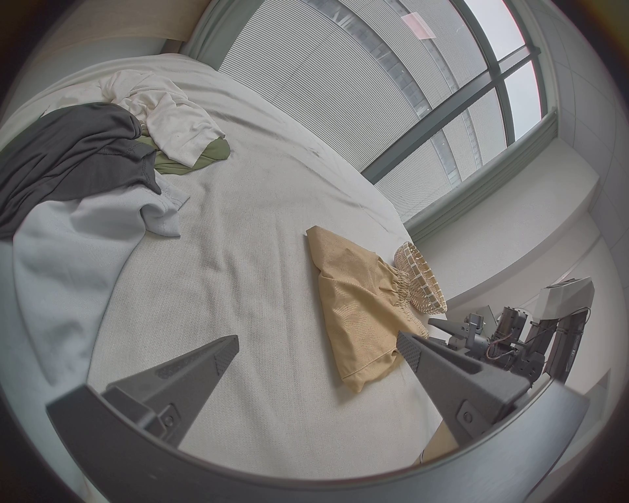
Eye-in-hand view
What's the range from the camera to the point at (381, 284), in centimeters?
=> Approximately 32.6 cm.
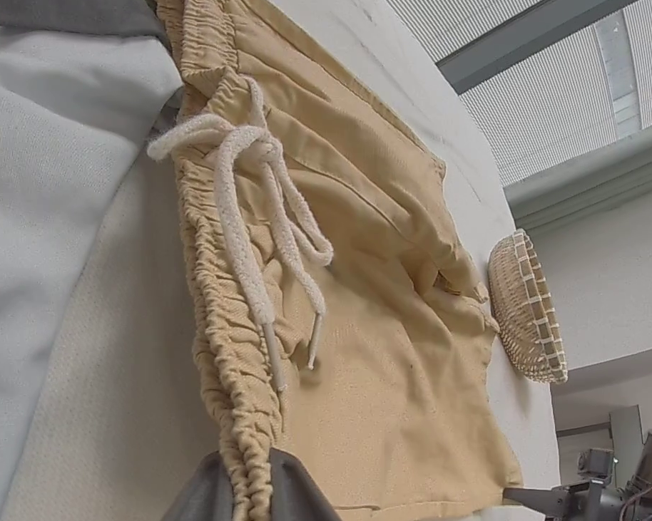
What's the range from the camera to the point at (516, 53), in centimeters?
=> Approximately 121.0 cm.
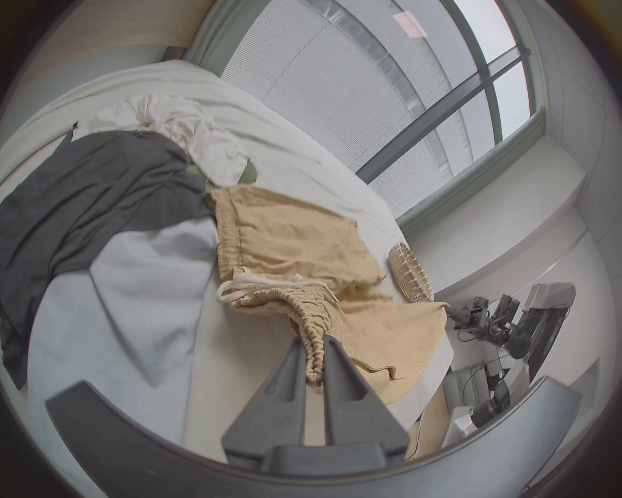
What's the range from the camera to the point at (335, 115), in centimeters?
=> Approximately 100.0 cm.
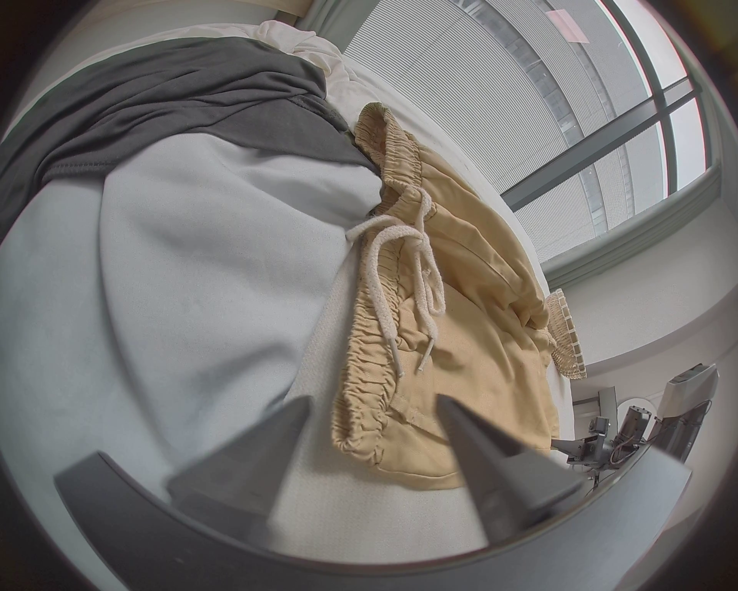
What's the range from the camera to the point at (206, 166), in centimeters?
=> Approximately 6.1 cm.
